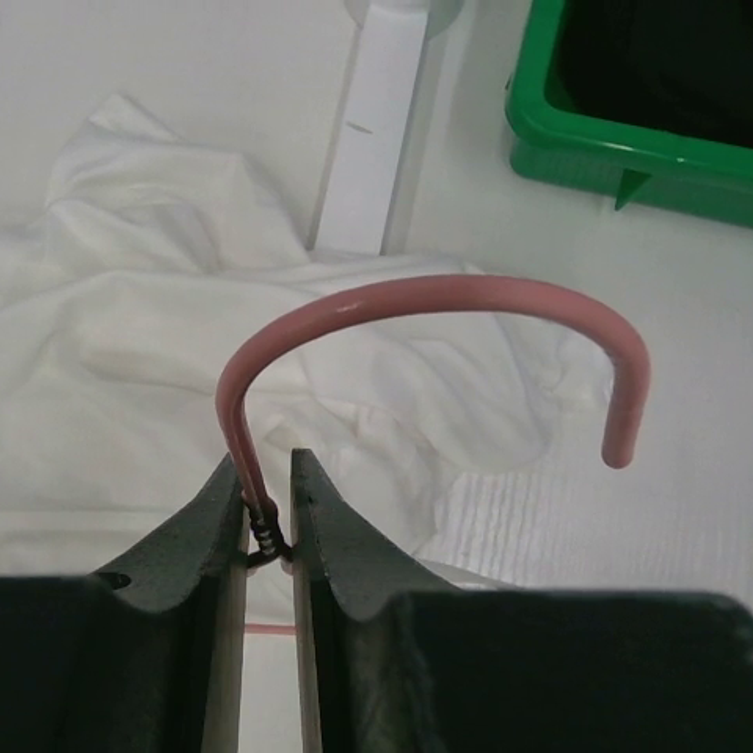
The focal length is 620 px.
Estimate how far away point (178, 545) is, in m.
0.090
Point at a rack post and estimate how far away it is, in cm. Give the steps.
Position in the image: (374, 110)
Edges: (341, 118), (405, 132)
Span in pixels = sqrt((405 - 341)^2 + (132 - 118)^2) = 66 px
Actual span ≈ 3.0 cm
Distance from the camera = focal length * actual span / span in pixels = 620 * 3.0 / 66 = 28.2 cm
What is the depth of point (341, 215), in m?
0.273
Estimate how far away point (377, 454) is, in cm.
24.9
